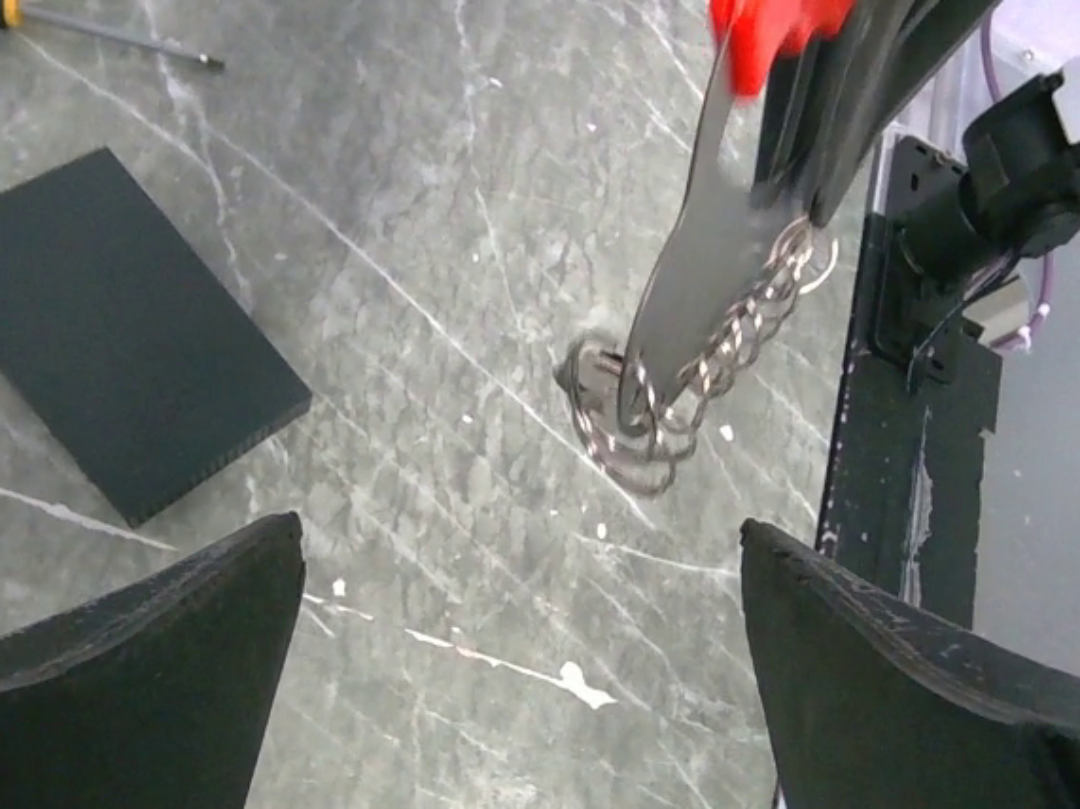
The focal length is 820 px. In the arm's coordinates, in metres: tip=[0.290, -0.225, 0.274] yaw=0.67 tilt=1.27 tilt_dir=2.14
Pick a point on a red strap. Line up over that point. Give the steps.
Red strap: at (774, 29)
Going straight down, the gripper lands at: (357, 664)
Error right in the picture: about 0.015 m
Error up in the picture: about 0.059 m
Picture right, in the arm's axes = (cos(yaw), sin(yaw)) = (cos(0.67), sin(0.67)) = (0.784, 0.621)
Picture up, in the arm's axes = (-sin(yaw), cos(yaw)) = (-0.621, 0.784)
Move = error right * picture right + error up * picture up = 0.015 * (0.784, 0.621) + 0.059 * (-0.621, 0.784) = (-0.025, 0.056) m
New position = tip + move = (0.290, -0.225) + (-0.025, 0.056) = (0.265, -0.169) m
Length of the move = sqrt((-0.025)^2 + 0.056^2) = 0.061 m
Lined up already (within 0.02 m)? 0.061 >= 0.02, so no
